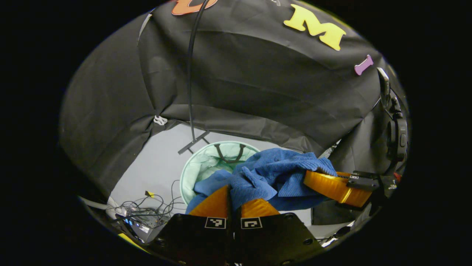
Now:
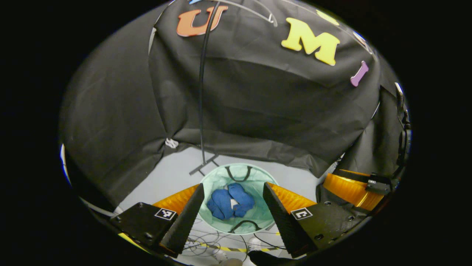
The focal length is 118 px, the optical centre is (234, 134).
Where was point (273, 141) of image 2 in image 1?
[268, 119]
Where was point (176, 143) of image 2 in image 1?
[165, 120]
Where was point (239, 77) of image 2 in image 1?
[235, 49]
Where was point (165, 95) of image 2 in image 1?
[153, 70]
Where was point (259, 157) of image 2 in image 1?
[252, 135]
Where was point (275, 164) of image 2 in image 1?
[268, 143]
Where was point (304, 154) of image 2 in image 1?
[299, 136]
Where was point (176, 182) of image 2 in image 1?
[165, 162]
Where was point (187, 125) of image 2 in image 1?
[176, 101]
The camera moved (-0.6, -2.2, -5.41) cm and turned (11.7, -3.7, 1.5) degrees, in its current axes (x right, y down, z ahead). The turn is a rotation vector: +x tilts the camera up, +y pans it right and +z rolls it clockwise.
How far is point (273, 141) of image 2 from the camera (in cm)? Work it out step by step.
Match in image 1: (268, 119)
Lens distortion: small
With the camera's turn undone = (268, 119) rotated by (-11.7, 3.7, -1.5) degrees = (276, 142)
Disparity in x = 276 − 273 = 3 px, too small to triangulate
Estimated depth ≈ 88.5 cm
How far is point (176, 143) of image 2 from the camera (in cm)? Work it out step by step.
Match in image 1: (165, 120)
Lens distortion: too large to triangulate
Estimated depth ≈ 98.4 cm
